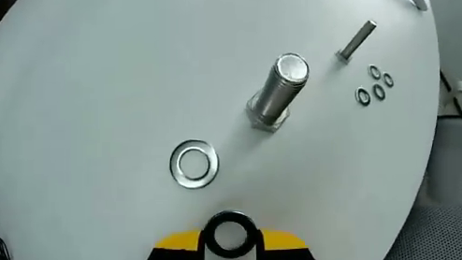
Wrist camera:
* **less depth (the large upright threaded steel stud at (279, 91) vs the flat silver washer at (194, 165)):** The large upright threaded steel stud.
* **width (the large upright threaded steel stud at (279, 91)):** 1.8 centimeters.
* **the thin grey bolt at (353, 41) camera range:** 13.8 centimeters.
